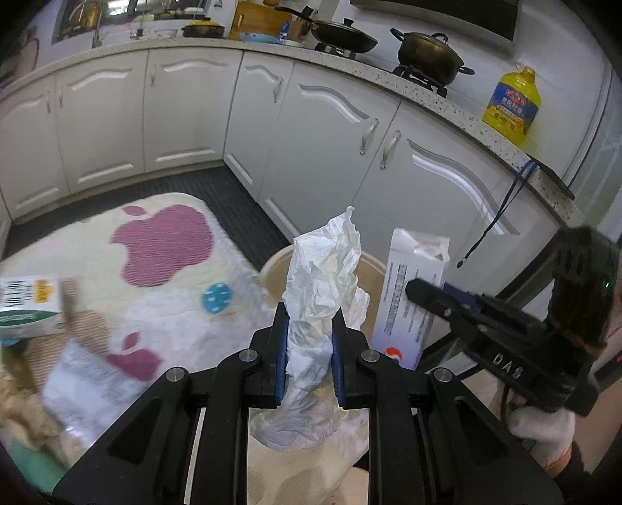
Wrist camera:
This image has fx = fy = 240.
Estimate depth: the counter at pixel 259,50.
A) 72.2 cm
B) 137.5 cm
A
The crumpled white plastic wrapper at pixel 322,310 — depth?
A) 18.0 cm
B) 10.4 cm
B
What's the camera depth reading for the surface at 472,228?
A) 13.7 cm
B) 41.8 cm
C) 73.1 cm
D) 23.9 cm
B
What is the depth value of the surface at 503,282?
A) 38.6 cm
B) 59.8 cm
A
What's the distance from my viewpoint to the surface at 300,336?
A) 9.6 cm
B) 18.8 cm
A
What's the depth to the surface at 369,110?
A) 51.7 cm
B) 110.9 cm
A
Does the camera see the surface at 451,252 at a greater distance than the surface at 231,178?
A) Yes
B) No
B
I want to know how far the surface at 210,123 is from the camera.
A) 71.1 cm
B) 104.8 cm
B
